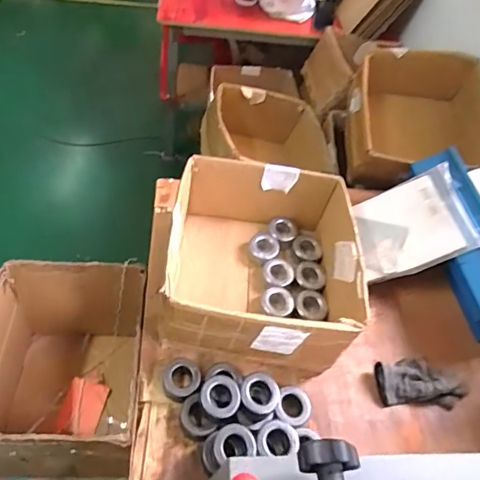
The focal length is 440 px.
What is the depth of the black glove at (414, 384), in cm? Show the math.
Edges: (376, 387), (467, 391)
Physical size ≈ 16.1 cm
Size in pixels = √((467 − 376)² + (391 − 387)²) = 91 px
Distance from the camera = focal length × physical size ÷ size in pixels = 440 × 16.1 ÷ 91 = 77.8 cm
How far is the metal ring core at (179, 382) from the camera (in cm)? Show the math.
Edges: (181, 358), (181, 401)
Physical size ≈ 7.3 cm
Size in pixels = 401 − 358 = 43 px
Distance from the camera = focal length × physical size ÷ size in pixels = 440 × 7.3 ÷ 43 = 74.7 cm
